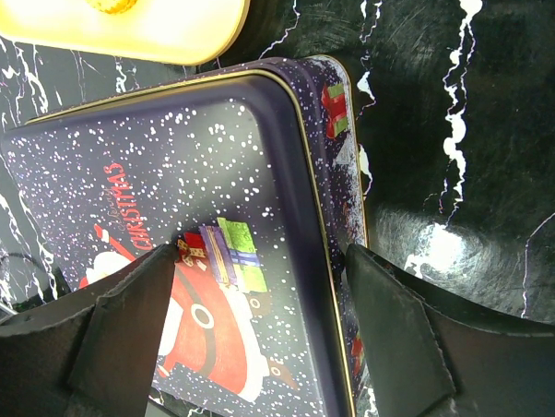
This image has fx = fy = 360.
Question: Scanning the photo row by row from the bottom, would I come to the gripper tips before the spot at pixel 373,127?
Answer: Yes

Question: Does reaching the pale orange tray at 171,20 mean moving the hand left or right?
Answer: Left

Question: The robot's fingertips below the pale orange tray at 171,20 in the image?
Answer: Yes

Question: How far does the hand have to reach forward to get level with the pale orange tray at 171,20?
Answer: Approx. 113 mm

